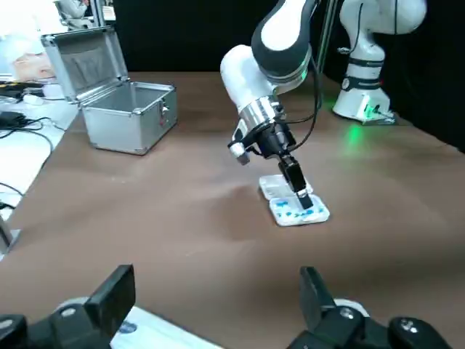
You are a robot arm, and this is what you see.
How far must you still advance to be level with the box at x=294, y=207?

40.9 centimetres in the pointing direction.

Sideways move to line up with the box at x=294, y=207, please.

12.3 centimetres right, approximately.

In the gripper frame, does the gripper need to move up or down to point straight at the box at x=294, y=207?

Move down.

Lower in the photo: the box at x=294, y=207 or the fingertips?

The fingertips are lower in the photo.

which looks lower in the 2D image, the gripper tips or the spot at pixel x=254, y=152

In the 2D image, the gripper tips appear lower than the spot at pixel x=254, y=152.

